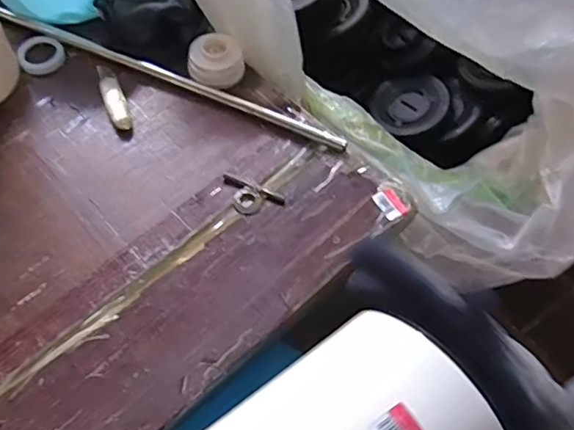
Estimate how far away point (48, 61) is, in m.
0.646
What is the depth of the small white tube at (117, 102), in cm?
61.5
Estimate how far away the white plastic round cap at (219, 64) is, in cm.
62.1
